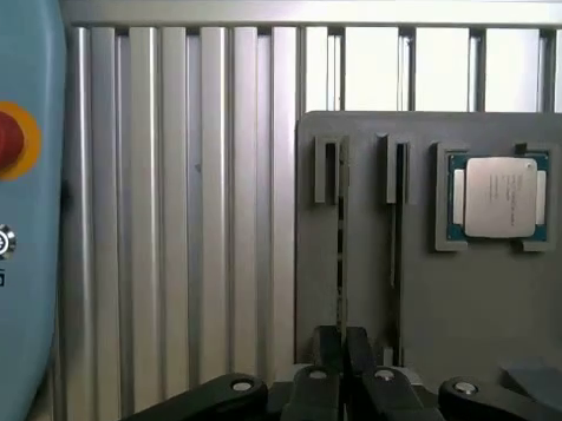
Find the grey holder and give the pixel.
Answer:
(490, 311)

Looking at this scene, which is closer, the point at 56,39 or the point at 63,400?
the point at 56,39

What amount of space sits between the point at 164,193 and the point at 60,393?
13.4 centimetres

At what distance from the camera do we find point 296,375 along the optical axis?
4.40 inches

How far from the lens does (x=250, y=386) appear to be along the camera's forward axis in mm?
105

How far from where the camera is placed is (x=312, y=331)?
0.859ft

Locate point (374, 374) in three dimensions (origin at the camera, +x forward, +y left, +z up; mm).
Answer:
(113, -23, -40)

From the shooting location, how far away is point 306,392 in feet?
0.332

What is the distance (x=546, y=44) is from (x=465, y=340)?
0.174 m

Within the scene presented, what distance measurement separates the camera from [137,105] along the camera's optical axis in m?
0.266

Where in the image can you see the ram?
(340,264)

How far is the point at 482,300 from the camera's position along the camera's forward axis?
253mm

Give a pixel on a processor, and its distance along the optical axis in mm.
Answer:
(500, 197), 237 mm

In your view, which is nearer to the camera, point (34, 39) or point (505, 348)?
point (34, 39)

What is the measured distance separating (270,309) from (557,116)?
0.632 feet

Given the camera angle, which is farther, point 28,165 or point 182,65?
point 182,65

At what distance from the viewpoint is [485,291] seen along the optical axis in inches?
9.97

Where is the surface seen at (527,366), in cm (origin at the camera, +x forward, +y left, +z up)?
(25.4, -13.9, -8.8)

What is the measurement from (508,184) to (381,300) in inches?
3.58

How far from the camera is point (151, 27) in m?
0.263
